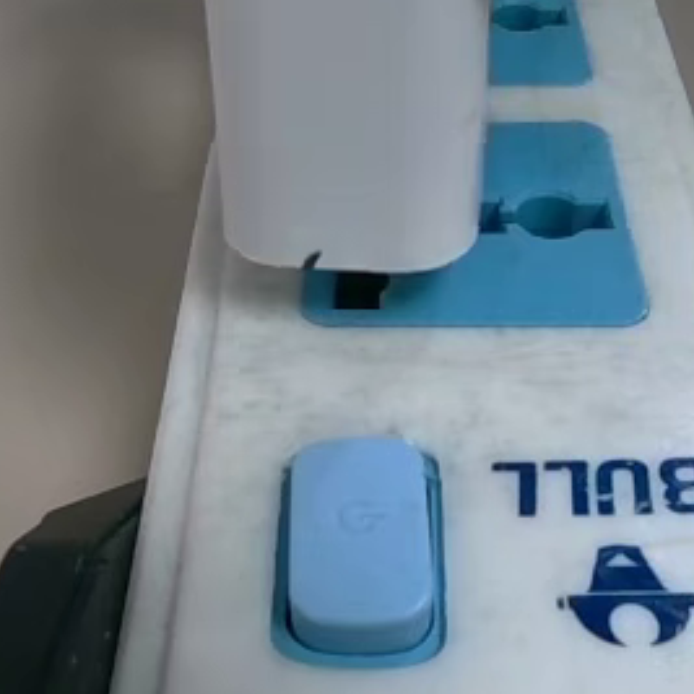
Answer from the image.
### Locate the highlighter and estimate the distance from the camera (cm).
I can't find the highlighter in this picture.

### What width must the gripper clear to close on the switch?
1.1 cm.

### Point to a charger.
<334, 29>

